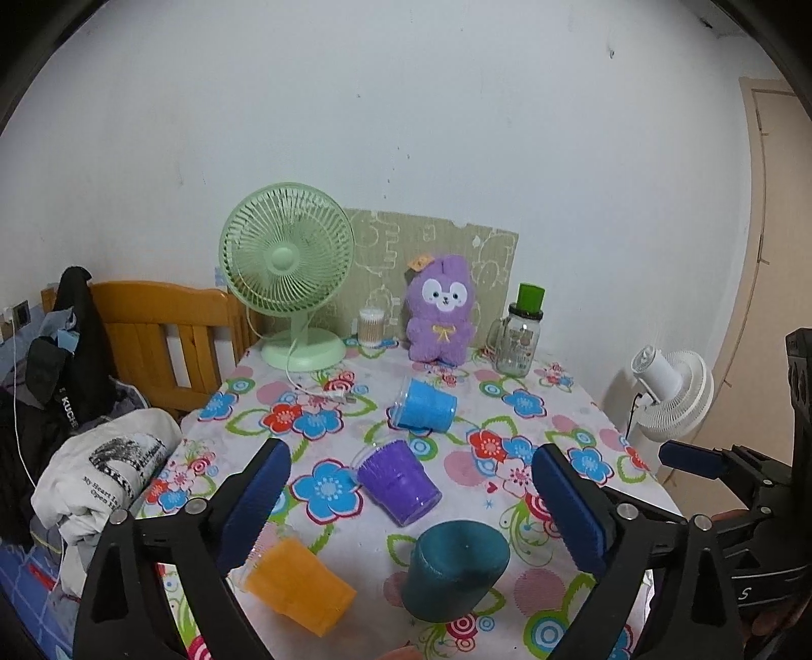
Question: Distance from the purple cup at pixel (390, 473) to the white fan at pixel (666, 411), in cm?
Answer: 80.0 cm

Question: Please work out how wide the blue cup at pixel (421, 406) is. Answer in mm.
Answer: 84 mm

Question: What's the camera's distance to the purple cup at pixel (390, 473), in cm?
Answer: 28.8 cm

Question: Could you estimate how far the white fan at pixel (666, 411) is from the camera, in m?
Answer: 0.629 m

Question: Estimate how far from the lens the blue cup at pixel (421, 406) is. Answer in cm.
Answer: 41.2 cm

